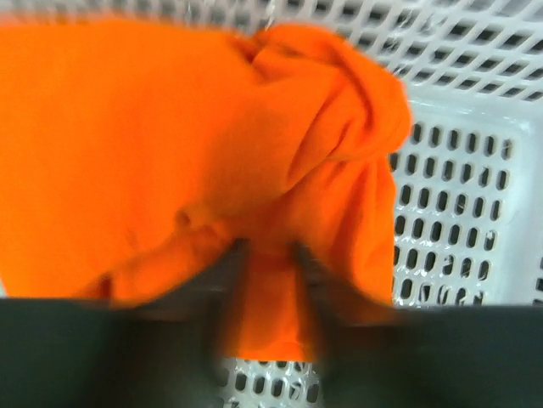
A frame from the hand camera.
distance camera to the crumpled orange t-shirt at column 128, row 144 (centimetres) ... 12
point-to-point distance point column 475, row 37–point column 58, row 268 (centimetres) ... 18
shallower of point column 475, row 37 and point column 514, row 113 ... point column 475, row 37
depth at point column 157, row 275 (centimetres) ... 13
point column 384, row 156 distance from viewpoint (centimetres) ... 13
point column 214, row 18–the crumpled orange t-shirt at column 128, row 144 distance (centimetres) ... 6
